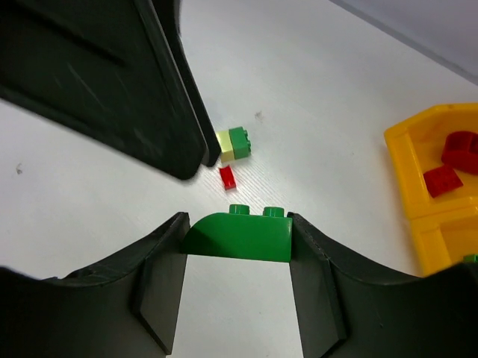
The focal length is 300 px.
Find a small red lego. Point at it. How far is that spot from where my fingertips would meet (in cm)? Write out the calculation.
Where the fingertips would meet: at (236, 219), depth ≈ 14.9 cm
Small red lego: at (442, 179), depth ≈ 35.7 cm
Forward = object depth - fingertip depth = 35.7 - 14.9 = 20.8 cm
Right of the fingertips ≈ 25.3 cm
Down from the fingertips ≈ -1.9 cm
Distance = sqrt(forward^2 + right^2 + down^2) = sqrt(20.8^2 + 25.3^2 + (-1.9)^2) = 32.8 cm
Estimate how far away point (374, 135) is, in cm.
40.7
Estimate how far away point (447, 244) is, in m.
0.345
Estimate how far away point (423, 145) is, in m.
0.395
